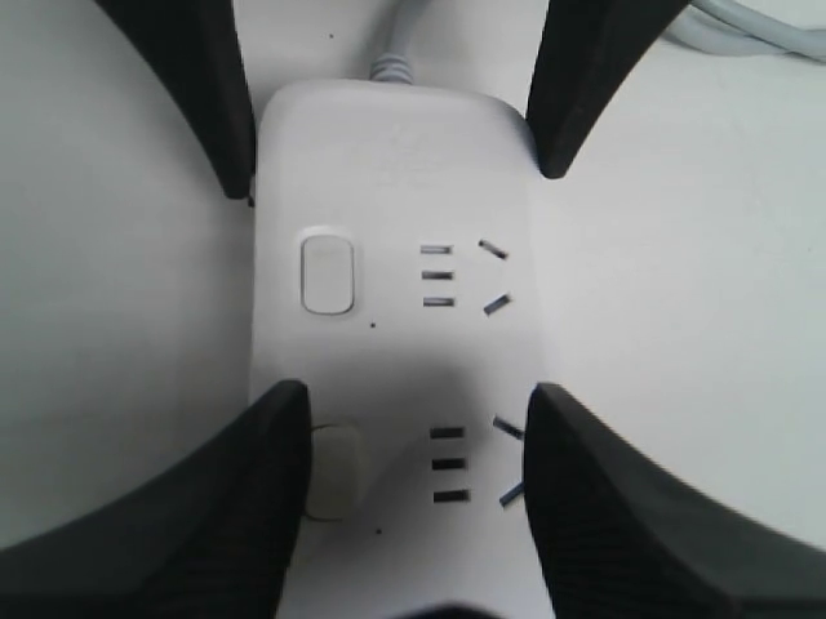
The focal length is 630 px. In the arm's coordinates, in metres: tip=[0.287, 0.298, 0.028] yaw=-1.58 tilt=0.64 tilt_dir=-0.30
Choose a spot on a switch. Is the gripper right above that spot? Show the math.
Switch: pixel (328, 280)
Going straight down, the gripper lands at: (401, 460)
Error right in the picture: about -0.017 m
Error up in the picture: about 0.039 m
Picture right, in the arm's axes = (cos(yaw), sin(yaw)) = (cos(-1.58), sin(-1.58)) = (-0.009, -1.000)
Picture up, in the arm's axes = (-sin(yaw), cos(yaw)) = (1.000, -0.009)
Move = error right * picture right + error up * picture up = -0.017 * (-0.009, -1.000) + 0.039 * (1.000, -0.009) = (0.039, 0.017) m
Target = tip + move = (0.287, 0.298) + (0.039, 0.017) = (0.326, 0.315) m
Distance to move = sqrt(0.039^2 + 0.017^2) = 0.043 m
Lined up (within 0.02 m)? 0.043 >= 0.02, so no
